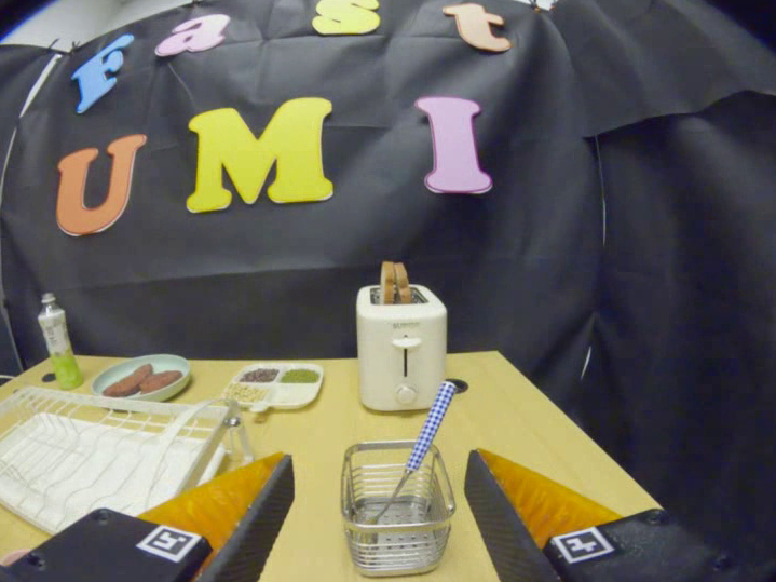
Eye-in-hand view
the cream toaster distance from lens: 45 centimeters
the cream toaster width (real): 12 centimeters
